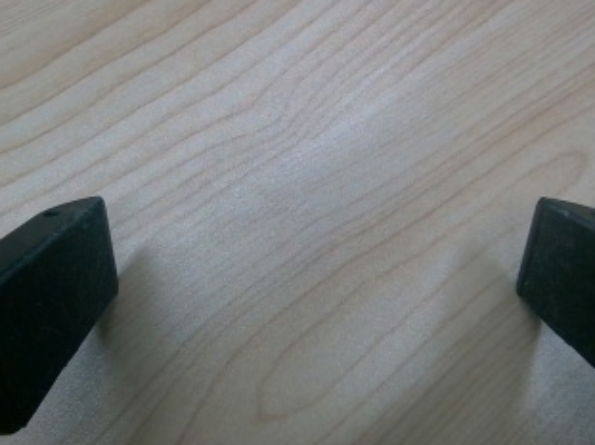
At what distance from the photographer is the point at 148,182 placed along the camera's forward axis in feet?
0.35

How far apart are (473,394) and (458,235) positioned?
3.6 cm

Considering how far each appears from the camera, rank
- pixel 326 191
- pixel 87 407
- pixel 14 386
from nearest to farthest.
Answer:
pixel 14 386 → pixel 87 407 → pixel 326 191

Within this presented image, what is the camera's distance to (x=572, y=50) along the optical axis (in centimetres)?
12.7

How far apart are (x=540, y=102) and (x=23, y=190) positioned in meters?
0.14

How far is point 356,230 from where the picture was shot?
103 millimetres

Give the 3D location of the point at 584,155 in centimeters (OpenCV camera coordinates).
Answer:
(7.7, -1.8, 11.3)

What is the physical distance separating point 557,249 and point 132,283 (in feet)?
0.29

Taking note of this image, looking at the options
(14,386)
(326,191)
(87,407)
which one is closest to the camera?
(14,386)

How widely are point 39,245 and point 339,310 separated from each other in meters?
0.06

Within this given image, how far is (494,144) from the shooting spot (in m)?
0.11

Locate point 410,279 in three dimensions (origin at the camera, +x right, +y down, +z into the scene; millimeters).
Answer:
(27, 14, 99)

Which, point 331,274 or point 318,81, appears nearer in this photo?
point 331,274

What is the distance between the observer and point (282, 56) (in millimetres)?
123

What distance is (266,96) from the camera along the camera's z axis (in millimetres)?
117

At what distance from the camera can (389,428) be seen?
0.284 feet

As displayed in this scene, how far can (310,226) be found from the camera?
0.337 feet

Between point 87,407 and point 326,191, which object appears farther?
point 326,191

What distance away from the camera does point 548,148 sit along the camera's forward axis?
0.372ft

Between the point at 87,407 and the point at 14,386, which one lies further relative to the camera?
the point at 87,407

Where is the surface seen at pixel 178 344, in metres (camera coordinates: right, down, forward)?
(-0.026, 0.027, 0.092)

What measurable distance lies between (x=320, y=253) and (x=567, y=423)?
2.49 inches

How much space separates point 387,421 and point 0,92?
0.13m
